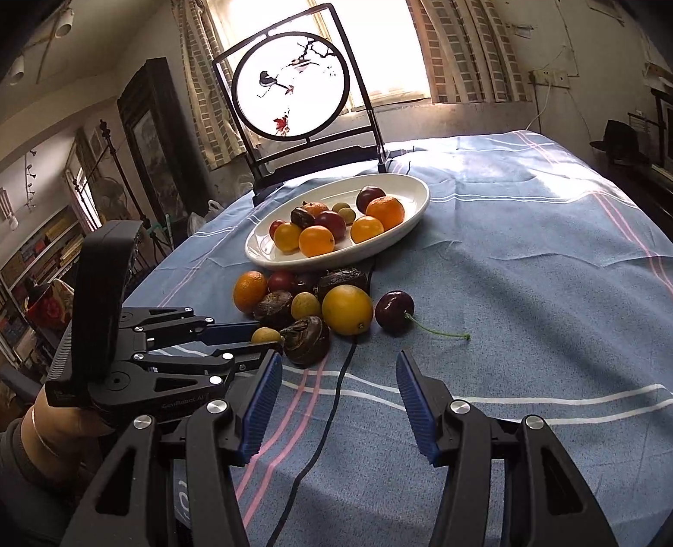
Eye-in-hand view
Q1. I'd like the distance from the camera to point [178, 178]. Use a full sentence.
A1. The depth of point [178, 178] is 147.4 cm.

Q2. Any big yellow fruit in view? (yes/no)
A2. yes

Q3. Find a cherry and give the pixel.
A3. [394, 311]

Q4. Find a black stand and give the pixel.
A4. [291, 84]

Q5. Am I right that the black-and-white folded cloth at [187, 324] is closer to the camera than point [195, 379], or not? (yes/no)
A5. I don't see a black-and-white folded cloth.

Q6. In terms of distance from the camera, does the small yellow fruit at [266, 335] exceed point [295, 421]? (yes/no)
A6. yes

